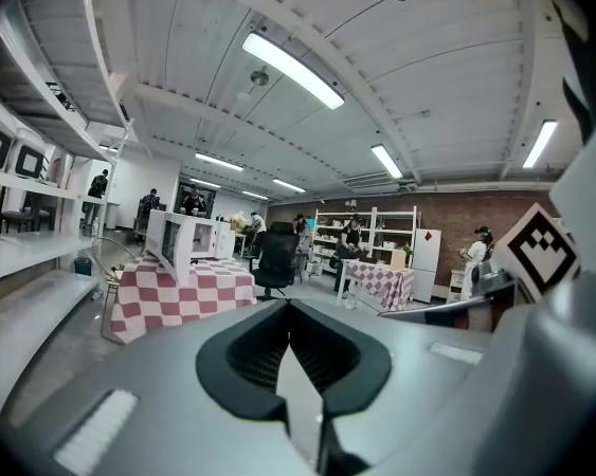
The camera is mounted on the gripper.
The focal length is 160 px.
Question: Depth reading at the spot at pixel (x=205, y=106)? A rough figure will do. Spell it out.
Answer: One hundred eighty-seven centimetres.

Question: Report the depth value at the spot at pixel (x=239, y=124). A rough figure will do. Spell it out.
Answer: Two hundred thirty-one centimetres.

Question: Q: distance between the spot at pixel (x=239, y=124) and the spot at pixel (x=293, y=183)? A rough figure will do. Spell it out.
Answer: Two hundred ninety centimetres.

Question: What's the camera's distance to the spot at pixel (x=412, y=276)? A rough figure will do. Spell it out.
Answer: One hundred eighty-seven centimetres.

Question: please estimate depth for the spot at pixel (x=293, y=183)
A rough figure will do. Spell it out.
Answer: Five hundred six centimetres.

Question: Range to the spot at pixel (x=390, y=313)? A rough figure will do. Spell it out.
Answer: Thirteen centimetres.

